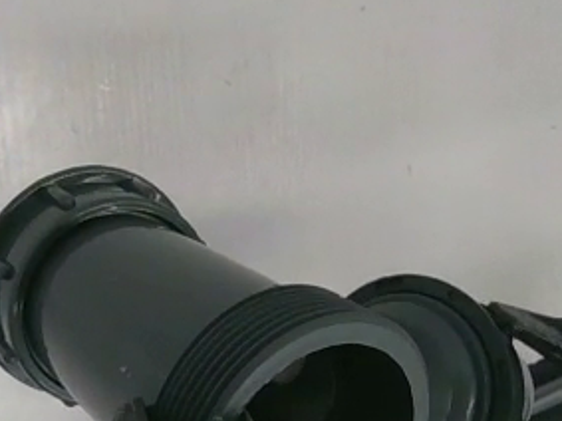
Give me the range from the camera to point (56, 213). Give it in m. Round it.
roughly 0.19 m
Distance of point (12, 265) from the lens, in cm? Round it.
roughly 18 cm
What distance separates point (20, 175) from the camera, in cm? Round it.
roughly 33 cm
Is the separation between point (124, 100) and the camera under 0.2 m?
nope
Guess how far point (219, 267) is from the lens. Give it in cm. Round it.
roughly 16 cm
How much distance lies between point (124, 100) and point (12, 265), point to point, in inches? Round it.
roughly 7 in
